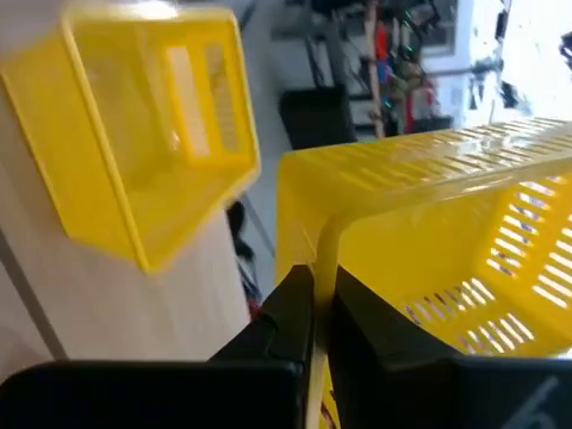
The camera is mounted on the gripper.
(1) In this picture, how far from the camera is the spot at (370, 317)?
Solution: around 72 millimeters
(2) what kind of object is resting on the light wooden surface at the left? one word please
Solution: basket
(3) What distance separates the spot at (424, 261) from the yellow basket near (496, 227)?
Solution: around 44 millimeters
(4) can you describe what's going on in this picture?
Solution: a black gripper is holding the edge of a yellow plastic basket with slots in it. another yellow basket sits on a pale wooden surface to the left. the background is a blurry, cluttered room with dark and red items in it.
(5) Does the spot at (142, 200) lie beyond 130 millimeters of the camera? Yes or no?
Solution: yes
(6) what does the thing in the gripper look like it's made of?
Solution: it looks like plastic.
